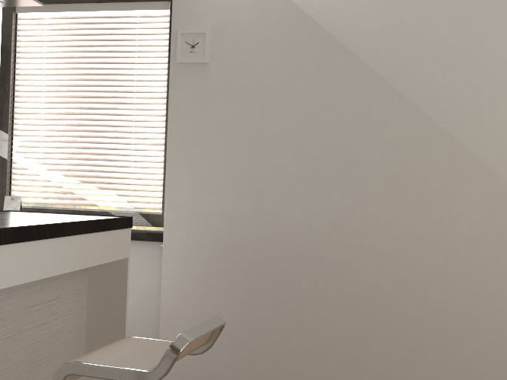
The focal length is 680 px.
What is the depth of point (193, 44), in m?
3.681
